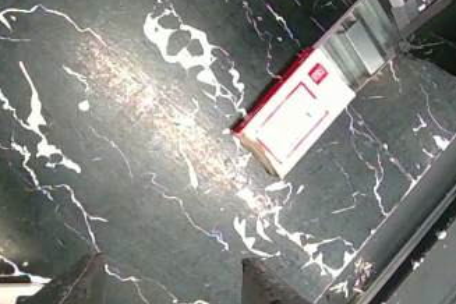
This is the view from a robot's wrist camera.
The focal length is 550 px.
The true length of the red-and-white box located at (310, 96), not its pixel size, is 2.8 in.
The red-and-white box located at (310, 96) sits 12.4 in from the camera.
